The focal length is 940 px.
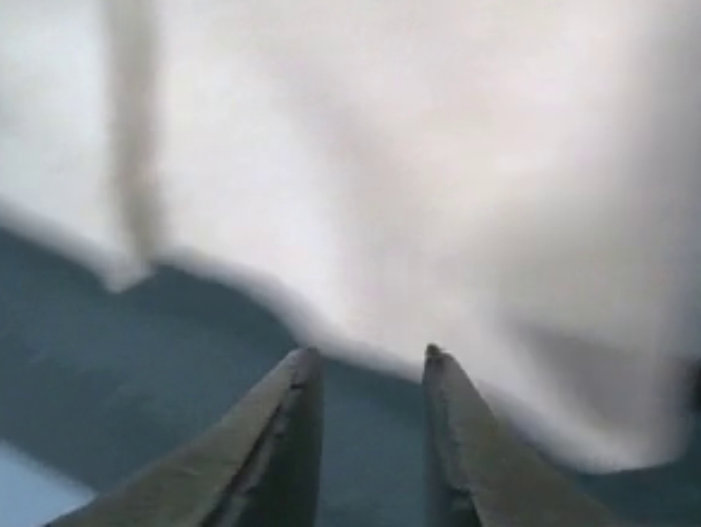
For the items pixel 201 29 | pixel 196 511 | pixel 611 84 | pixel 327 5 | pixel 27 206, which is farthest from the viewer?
pixel 27 206

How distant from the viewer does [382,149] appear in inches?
6.84

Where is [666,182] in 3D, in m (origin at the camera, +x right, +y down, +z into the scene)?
(0.049, -0.013, 0.144)

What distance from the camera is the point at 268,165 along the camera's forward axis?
0.193 m

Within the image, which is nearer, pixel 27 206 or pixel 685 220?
pixel 685 220

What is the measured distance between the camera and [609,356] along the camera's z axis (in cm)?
16.5

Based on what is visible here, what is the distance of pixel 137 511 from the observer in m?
0.086

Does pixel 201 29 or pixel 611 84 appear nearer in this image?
pixel 611 84

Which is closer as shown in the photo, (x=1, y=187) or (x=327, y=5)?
(x=327, y=5)

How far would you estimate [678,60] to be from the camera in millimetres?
134

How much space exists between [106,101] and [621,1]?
12.4 centimetres

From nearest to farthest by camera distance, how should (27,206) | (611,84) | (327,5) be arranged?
(611,84) → (327,5) → (27,206)

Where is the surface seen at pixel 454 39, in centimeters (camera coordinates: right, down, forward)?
(1.7, -3.7, 15.4)

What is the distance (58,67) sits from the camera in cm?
21.8

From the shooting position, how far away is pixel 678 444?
0.165 meters

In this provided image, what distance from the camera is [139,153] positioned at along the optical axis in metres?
0.216

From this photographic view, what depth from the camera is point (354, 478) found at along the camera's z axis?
0.219 m

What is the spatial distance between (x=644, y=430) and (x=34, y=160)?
160mm

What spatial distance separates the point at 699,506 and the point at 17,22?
0.180m

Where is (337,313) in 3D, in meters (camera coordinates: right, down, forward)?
(-0.003, 0.011, 0.199)

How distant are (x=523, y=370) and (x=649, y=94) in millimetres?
61

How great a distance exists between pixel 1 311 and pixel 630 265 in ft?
0.640

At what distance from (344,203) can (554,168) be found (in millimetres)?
47
